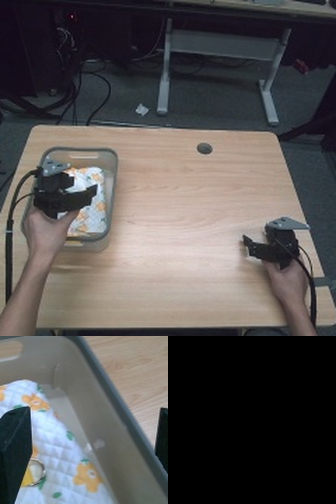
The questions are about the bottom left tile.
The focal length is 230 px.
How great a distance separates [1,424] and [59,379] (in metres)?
0.207

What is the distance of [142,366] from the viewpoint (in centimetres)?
34.9

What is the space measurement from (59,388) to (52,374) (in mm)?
22

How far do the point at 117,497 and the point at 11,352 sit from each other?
0.209m

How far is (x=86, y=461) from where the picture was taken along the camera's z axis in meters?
0.212

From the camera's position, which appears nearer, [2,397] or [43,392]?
[2,397]

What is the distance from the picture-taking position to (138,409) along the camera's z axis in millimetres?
301

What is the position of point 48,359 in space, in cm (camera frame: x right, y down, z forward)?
(-4.2, -7.0, 26.1)

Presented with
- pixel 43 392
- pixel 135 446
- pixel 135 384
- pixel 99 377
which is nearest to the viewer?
pixel 135 446

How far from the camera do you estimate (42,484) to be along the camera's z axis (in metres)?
0.208

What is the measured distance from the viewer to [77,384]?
0.252 meters

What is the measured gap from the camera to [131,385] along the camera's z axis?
1.062 ft

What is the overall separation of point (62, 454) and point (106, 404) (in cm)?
6.1

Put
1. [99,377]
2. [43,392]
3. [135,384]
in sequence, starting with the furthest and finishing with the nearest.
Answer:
1. [135,384]
2. [43,392]
3. [99,377]

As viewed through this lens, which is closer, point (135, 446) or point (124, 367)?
point (135, 446)

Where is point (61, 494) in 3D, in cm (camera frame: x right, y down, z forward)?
(-1.9, 6.4, 20.0)

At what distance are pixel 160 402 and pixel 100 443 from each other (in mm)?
125

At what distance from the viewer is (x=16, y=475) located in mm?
79

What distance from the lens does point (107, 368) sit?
336 mm

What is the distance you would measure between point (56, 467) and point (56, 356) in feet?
0.410

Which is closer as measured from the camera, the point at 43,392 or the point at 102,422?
the point at 102,422

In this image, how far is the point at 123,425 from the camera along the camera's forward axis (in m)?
0.188

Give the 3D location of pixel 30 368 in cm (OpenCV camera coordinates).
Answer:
(-6.3, -6.0, 26.3)
